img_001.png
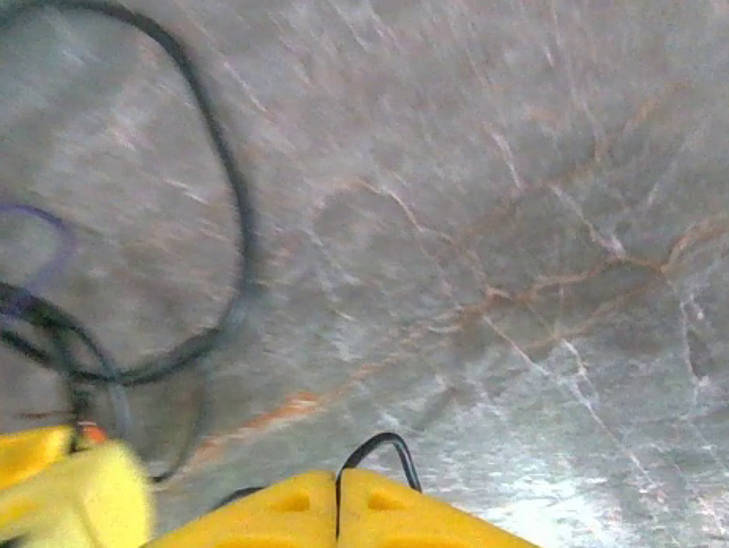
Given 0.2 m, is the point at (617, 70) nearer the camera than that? yes
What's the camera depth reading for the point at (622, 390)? approx. 0.126 m
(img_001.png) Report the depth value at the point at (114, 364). approx. 0.169 m
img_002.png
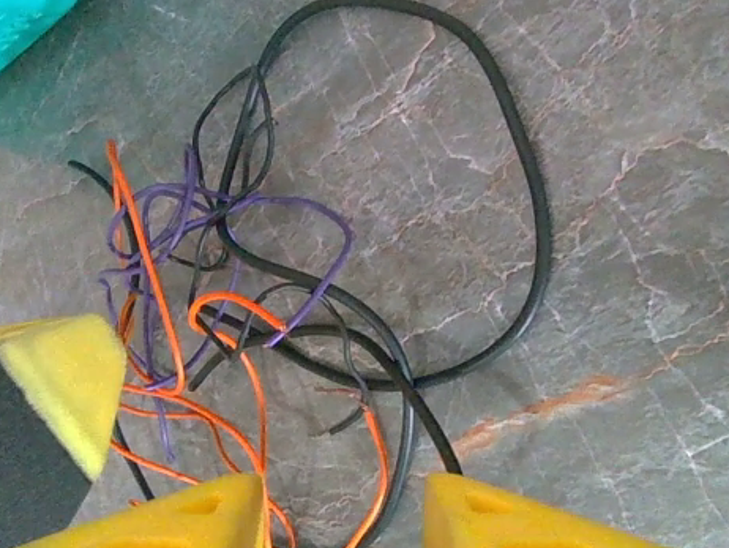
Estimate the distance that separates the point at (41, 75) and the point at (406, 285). approx. 0.207 m
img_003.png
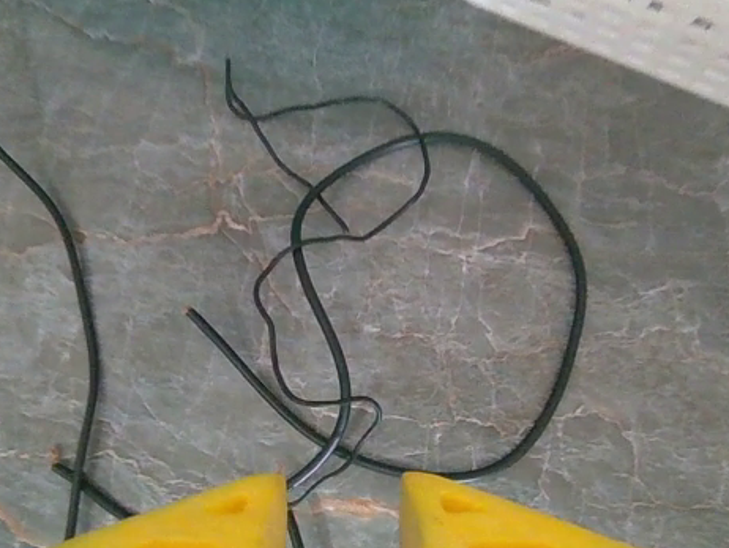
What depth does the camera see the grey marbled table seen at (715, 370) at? approx. 0.187 m
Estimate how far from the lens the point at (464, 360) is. approx. 0.198 m
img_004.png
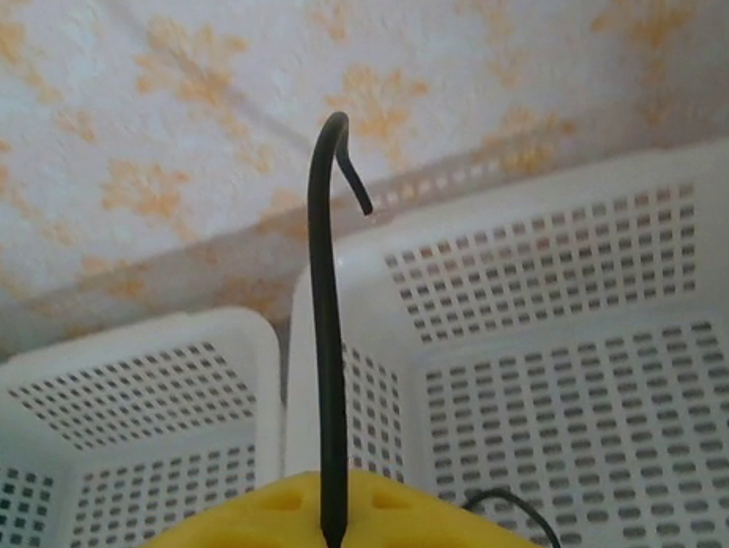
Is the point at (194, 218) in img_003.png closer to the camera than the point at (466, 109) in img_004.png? yes
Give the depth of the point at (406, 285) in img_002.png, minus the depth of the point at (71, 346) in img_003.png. -0.054 m
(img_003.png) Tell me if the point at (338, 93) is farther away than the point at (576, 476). yes
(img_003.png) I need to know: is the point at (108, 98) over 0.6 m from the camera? no
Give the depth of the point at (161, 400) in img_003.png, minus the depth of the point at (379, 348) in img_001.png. 0.069 m
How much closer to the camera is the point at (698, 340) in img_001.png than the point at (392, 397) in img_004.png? 0.252 m
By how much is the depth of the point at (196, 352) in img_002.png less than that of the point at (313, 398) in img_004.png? 0.092 m
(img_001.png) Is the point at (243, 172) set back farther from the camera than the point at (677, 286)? yes
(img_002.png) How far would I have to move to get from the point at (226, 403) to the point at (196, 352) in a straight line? approx. 0.021 m
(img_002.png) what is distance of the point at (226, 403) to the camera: approx. 0.215 m
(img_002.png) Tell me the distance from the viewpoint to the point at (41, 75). approx. 0.268 m
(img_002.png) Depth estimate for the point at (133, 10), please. approx. 0.224 m
